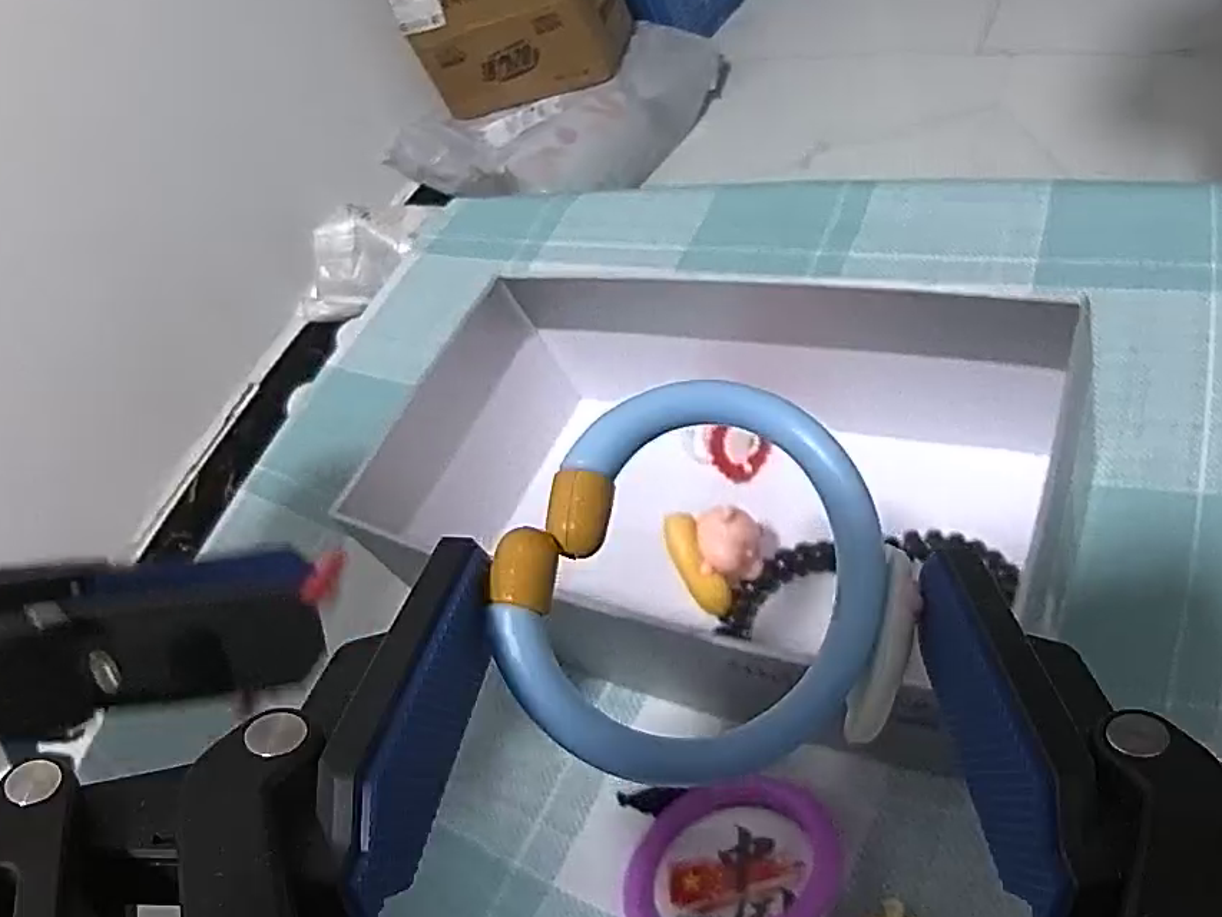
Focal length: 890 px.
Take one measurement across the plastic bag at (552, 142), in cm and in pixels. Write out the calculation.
Physical size ≈ 43.4 cm
Edge pixels: (444, 190), (721, 69)
Apparent size = √((721 − 444)² + (190 − 69)²) = 302 px
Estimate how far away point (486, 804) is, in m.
0.215
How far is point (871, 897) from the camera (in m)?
0.167
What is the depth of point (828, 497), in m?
0.126
